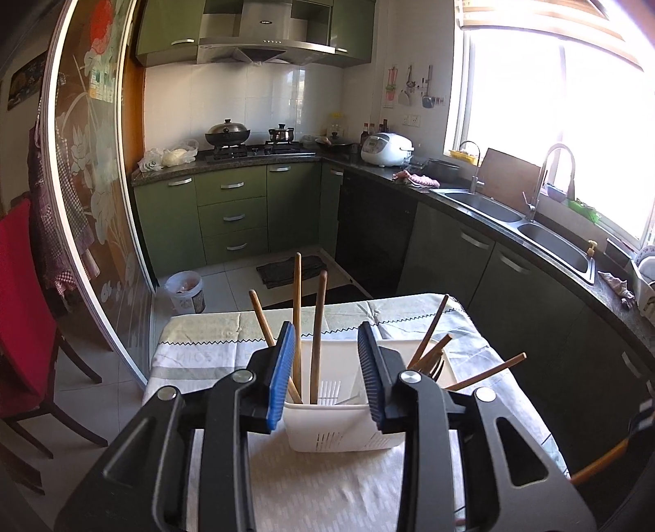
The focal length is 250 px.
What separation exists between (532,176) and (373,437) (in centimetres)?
134.6

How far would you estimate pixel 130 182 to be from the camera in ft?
3.730

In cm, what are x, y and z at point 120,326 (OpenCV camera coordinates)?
(-82.6, 23.7, 74.8)

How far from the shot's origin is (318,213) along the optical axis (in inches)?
74.25

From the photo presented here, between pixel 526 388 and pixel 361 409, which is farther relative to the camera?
pixel 526 388

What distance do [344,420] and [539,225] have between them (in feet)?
4.049

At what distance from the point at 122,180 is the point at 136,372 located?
39.24 inches

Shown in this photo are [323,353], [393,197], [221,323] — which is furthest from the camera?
[393,197]

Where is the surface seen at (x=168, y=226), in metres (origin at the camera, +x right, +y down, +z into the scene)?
(-1.004, -0.266, 1.372)

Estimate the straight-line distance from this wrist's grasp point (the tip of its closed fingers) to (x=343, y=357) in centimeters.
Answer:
9.5

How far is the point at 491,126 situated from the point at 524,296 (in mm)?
1133

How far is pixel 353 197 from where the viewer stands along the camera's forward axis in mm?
1433

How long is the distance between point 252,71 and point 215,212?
1.225 meters

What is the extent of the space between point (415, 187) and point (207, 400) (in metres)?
1.142

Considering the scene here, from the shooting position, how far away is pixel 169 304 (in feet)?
4.609

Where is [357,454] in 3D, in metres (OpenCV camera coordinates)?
(0.039, 0.229, 0.246)

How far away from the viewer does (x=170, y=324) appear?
1.303 ft

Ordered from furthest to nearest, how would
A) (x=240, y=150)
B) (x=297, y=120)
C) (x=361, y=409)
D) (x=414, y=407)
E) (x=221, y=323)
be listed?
(x=297, y=120) → (x=240, y=150) → (x=221, y=323) → (x=361, y=409) → (x=414, y=407)

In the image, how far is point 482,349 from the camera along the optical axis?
1.271 ft

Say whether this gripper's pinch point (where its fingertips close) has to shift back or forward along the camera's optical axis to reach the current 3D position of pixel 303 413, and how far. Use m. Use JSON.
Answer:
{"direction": "forward", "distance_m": 0.031}

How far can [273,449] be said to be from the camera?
246 millimetres

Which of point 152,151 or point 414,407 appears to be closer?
point 414,407

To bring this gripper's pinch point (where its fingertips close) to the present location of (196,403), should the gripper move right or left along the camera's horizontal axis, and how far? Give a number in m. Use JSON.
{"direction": "left", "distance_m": 0.043}

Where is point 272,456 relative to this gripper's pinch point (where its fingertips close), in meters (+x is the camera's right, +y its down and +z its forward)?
(-0.063, 0.193, 0.107)

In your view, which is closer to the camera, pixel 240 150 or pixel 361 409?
pixel 361 409

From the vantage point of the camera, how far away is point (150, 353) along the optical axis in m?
1.021

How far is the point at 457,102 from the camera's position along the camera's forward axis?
1220 millimetres
